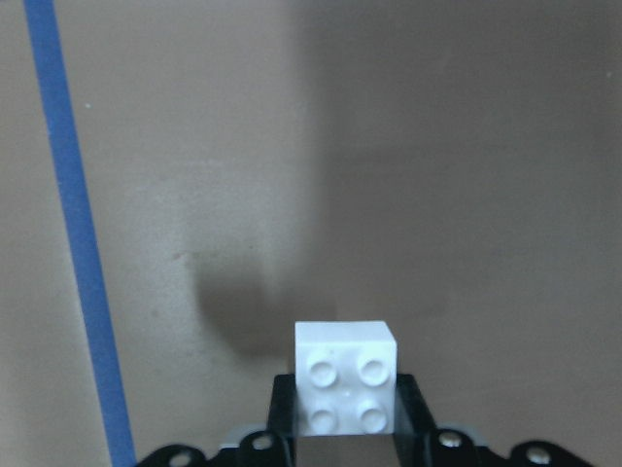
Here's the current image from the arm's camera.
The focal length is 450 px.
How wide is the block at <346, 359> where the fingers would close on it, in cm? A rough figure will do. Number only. 3
